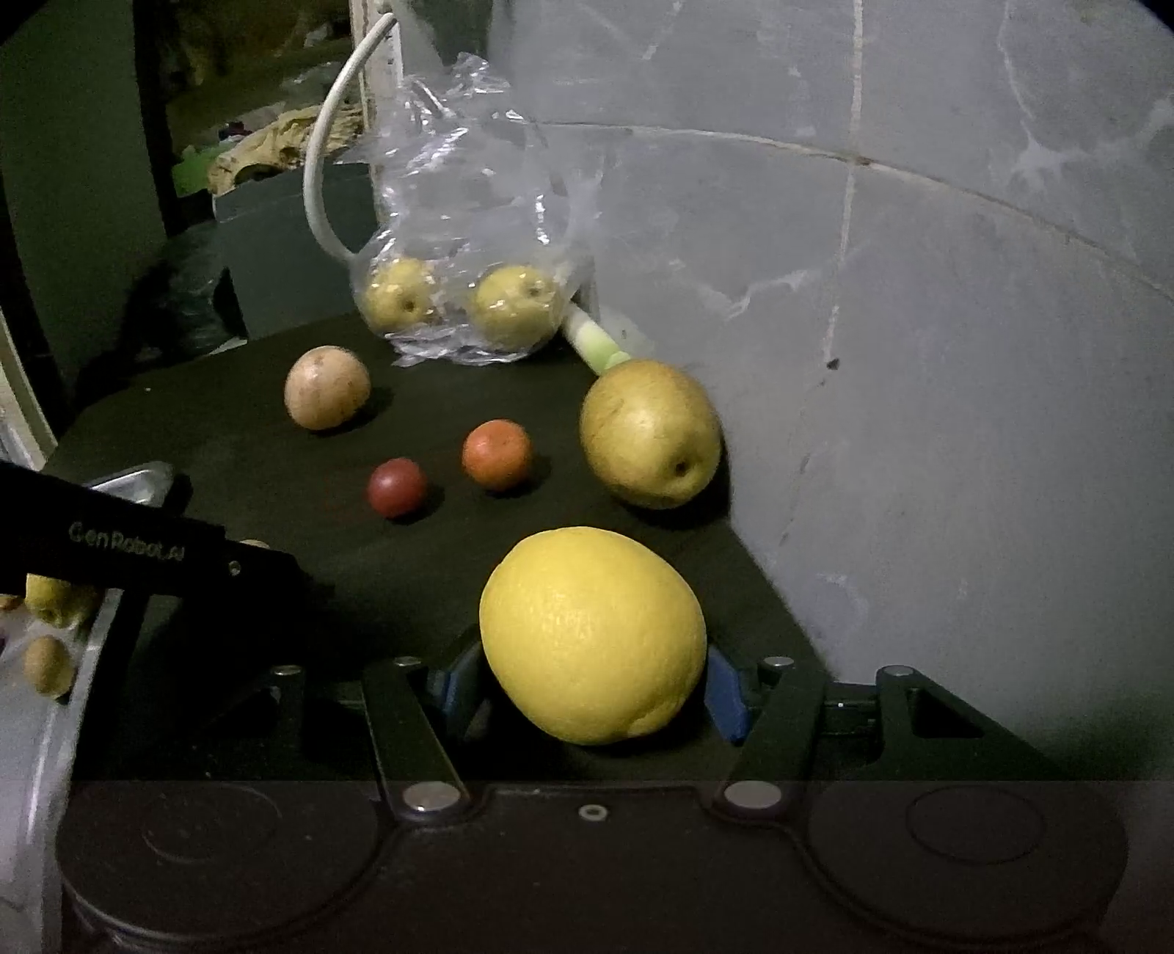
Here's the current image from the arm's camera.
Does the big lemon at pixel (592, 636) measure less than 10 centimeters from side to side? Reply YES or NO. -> YES
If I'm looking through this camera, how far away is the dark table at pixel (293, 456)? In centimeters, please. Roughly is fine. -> ~27 centimeters
